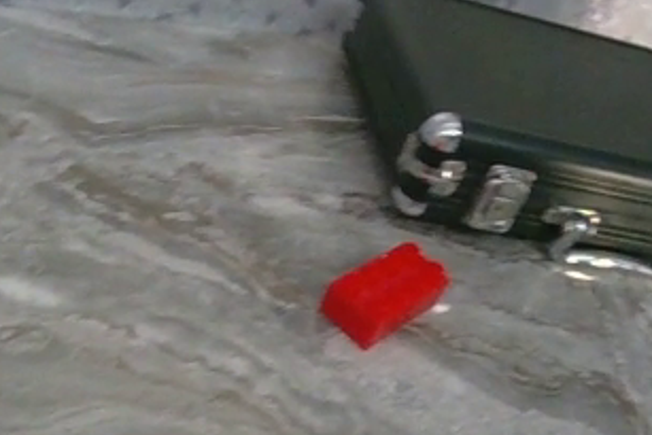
Which edge of the image, left or right, should be trimmed inward to remove the red block near (389, 291) while keeping the metal tag near (508, 185)?
left
Scanning the photo bottom row first and moving up, which gets encountered earlier, the metal tag near (508, 185) or the red block near (389, 291)?
the red block
Would a block dropped immediately to the image-right of the metal tag near (508, 185) crowd the space between the metal tag near (508, 185) and the red block near (389, 291)?
no
